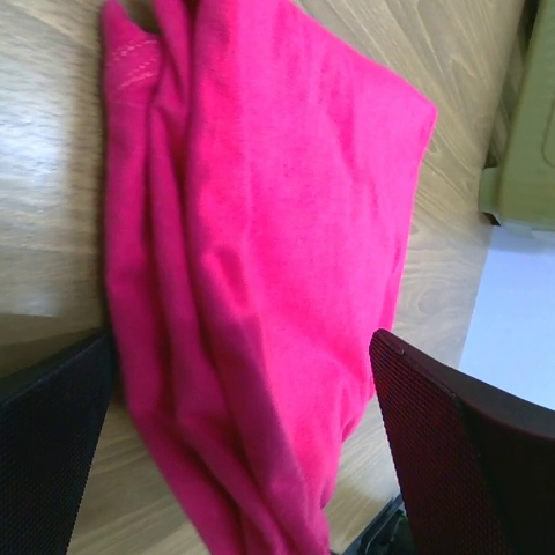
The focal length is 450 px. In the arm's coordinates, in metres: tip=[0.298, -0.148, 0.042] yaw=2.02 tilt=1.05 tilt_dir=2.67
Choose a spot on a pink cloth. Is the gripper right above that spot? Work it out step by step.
Pink cloth: pixel (264, 147)
Where the gripper would land: (241, 333)
Offset right in the picture ≈ 0.026 m
Offset up in the picture ≈ 0.057 m
Picture right, in the arm's axes = (cos(yaw), sin(yaw)) = (cos(2.02), sin(2.02)) = (-0.434, 0.901)
Picture up, in the arm's axes = (-sin(yaw), cos(yaw)) = (-0.901, -0.434)
Move = offset right · picture right + offset up · picture up = 0.026 · (-0.434, 0.901) + 0.057 · (-0.901, -0.434) = (-0.063, -0.001) m
New position = tip + move = (0.298, -0.148) + (-0.063, -0.001) = (0.235, -0.149) m
Length of the move = √((-0.063)² + (-0.001)²) = 0.063 m
Lined up (within 0.02 m)? 0.063 ≥ 0.02, so no
